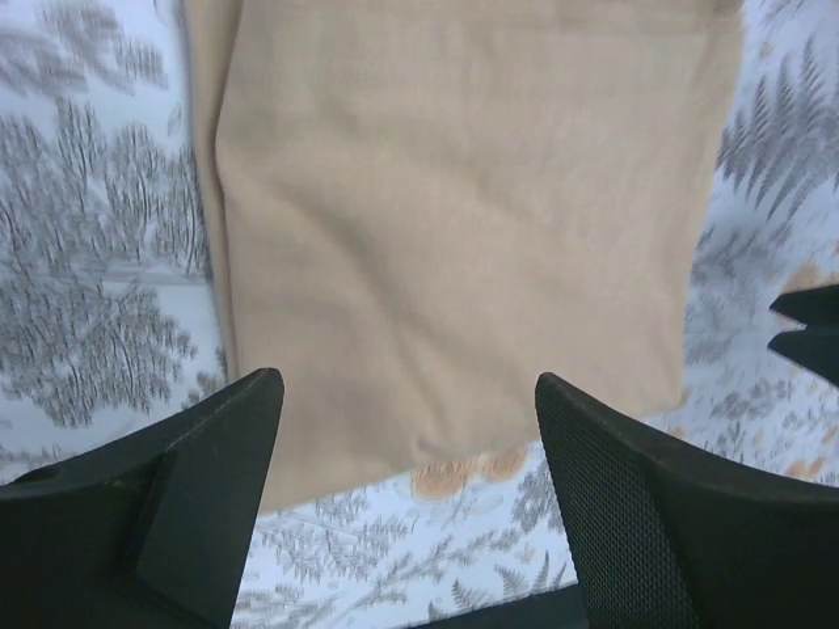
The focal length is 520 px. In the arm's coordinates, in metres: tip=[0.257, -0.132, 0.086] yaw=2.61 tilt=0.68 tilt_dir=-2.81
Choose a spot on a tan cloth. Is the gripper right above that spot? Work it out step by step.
Tan cloth: at (467, 182)
Going straight down, the gripper lands at: (336, 316)
Error right in the image ≈ 0.053 m
Error up in the image ≈ 0.048 m
Image right, in the arm's axes = (cos(yaw), sin(yaw)) = (cos(2.61), sin(2.61)) = (-0.862, 0.507)
Image up, in the arm's axes = (-sin(yaw), cos(yaw)) = (-0.507, -0.862)
Move = error right · image right + error up · image up = 0.053 · (-0.862, 0.507) + 0.048 · (-0.507, -0.862) = (-0.070, -0.015) m
Goal = tip + move = (0.257, -0.132) + (-0.070, -0.015) = (0.187, -0.147) m
Distance to move = √((-0.070)² + (-0.015)²) = 0.072 m
Lined up (within 0.02 m)? 0.072 ≥ 0.02, so no
